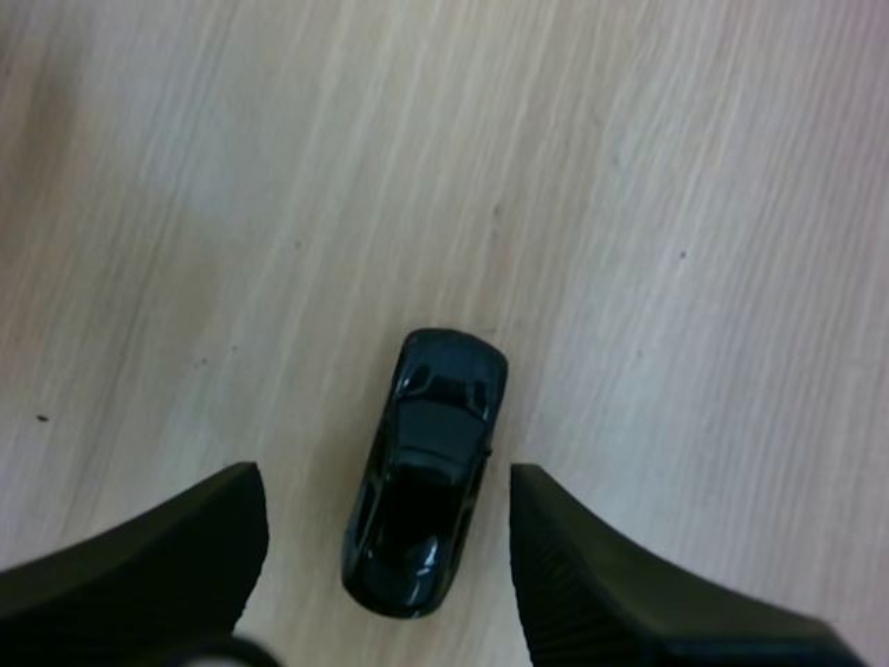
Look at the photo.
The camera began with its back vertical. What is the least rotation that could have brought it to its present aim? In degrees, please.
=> Approx. 87 degrees
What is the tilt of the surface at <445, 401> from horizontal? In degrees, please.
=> Approx. 14 degrees
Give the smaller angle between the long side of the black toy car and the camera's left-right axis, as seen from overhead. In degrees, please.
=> Approx. 74 degrees
